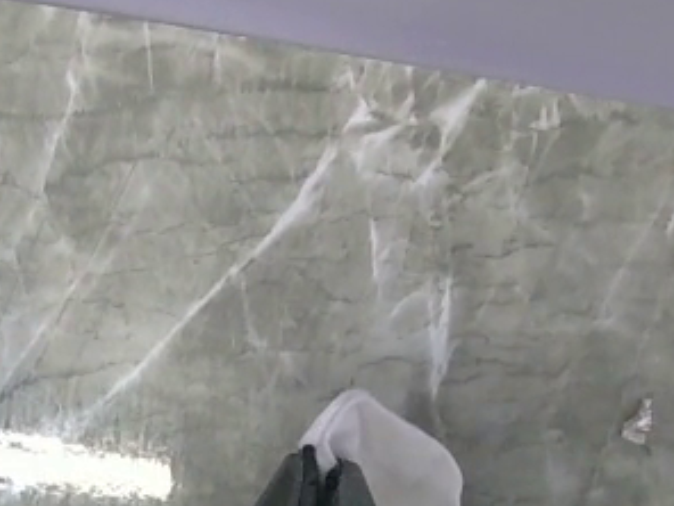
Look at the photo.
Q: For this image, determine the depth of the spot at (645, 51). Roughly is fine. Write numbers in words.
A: Twenty-six centimetres.
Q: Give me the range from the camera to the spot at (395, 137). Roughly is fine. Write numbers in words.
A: Twenty-five centimetres.
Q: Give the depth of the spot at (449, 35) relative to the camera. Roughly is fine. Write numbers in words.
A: Twenty-six centimetres.
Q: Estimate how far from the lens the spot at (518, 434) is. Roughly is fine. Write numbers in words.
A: Twenty-three centimetres.
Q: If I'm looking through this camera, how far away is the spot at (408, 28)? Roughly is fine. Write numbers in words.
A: Twenty-five centimetres.
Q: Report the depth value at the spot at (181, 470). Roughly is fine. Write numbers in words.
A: Twenty-two centimetres.
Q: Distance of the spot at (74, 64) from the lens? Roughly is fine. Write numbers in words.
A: Twenty-four centimetres.
